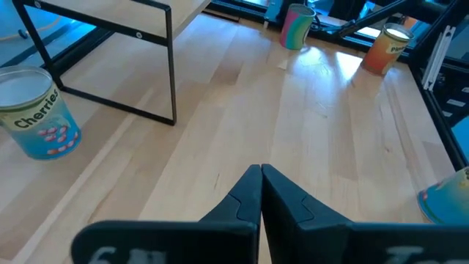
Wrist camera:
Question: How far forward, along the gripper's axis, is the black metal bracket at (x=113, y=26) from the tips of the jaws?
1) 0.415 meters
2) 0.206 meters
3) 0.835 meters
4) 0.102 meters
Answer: 2)

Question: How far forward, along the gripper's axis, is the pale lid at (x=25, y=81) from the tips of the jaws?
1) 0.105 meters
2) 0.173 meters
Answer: 2)

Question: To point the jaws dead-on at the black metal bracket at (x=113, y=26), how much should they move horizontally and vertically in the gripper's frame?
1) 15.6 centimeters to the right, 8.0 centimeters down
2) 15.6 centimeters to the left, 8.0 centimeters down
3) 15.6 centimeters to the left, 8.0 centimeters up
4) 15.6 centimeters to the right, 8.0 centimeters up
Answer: 3)

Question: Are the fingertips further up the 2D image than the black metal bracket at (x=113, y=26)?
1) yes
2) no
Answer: 2)

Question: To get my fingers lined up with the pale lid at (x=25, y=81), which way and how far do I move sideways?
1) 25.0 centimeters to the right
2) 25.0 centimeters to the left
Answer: 2)

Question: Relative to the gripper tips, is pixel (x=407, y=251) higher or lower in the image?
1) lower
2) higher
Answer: 1)

